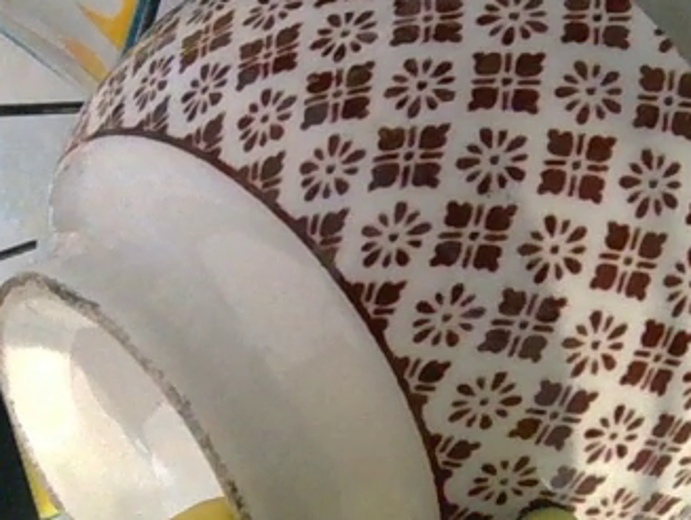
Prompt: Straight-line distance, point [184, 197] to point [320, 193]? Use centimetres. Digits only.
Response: 1.6

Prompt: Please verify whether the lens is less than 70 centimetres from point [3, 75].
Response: yes

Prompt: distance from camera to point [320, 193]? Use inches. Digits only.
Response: 3.2

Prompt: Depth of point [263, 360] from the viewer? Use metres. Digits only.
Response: 0.083

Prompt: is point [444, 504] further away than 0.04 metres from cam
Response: yes

